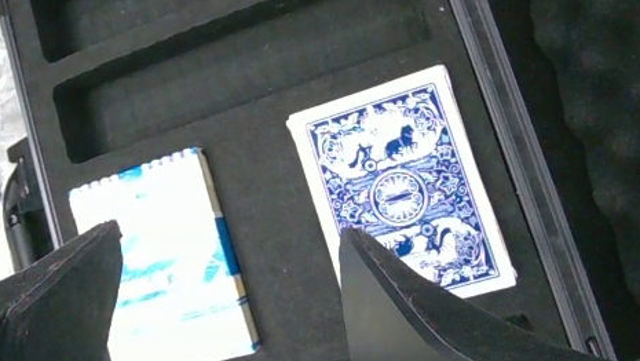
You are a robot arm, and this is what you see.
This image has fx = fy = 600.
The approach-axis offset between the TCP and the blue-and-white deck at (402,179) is 67 millimetres.
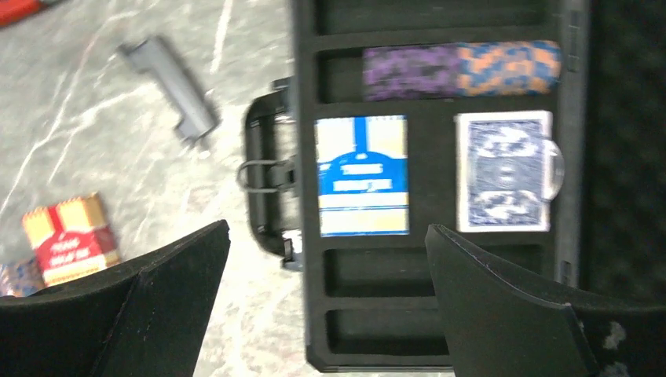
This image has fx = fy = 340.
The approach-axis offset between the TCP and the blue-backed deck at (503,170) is 92 millimetres.
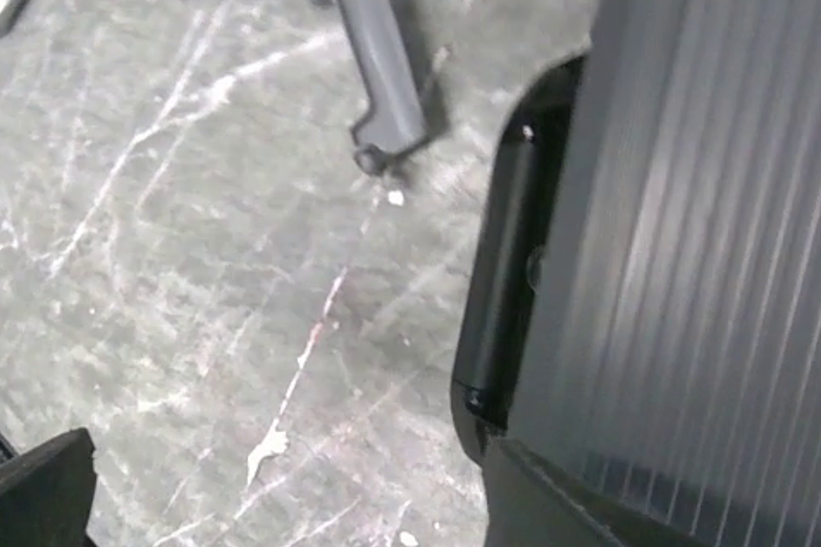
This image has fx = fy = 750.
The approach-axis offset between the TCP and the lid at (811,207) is 32 millimetres.
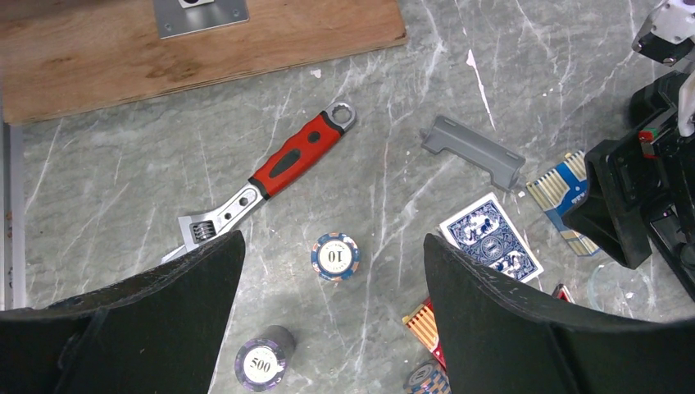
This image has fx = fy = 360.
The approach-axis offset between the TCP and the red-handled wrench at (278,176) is 162 millimetres.
